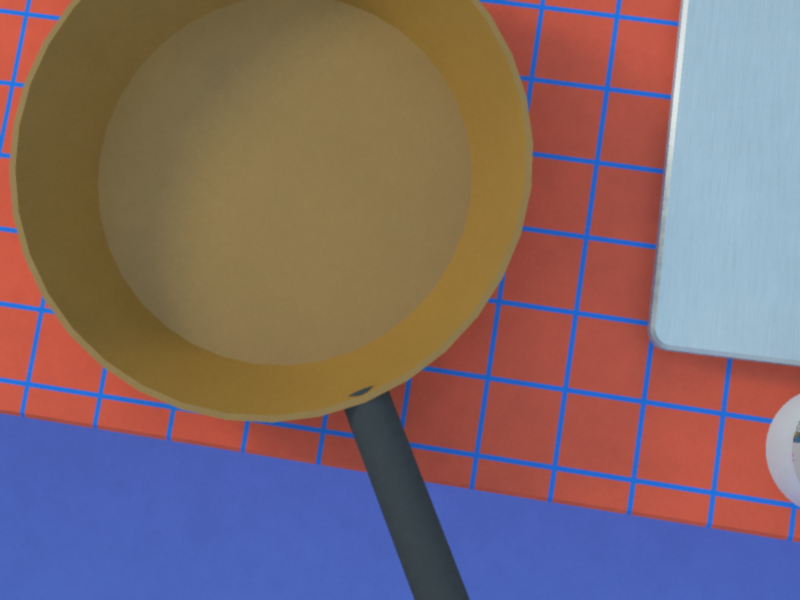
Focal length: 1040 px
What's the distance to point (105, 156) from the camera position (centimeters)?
52.0 centimetres
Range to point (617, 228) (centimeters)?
50.3 centimetres
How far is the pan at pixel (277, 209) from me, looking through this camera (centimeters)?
51.1 centimetres
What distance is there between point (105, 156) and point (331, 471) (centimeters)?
64.7 centimetres
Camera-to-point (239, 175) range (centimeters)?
51.4 centimetres
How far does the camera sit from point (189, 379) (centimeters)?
47.9 centimetres
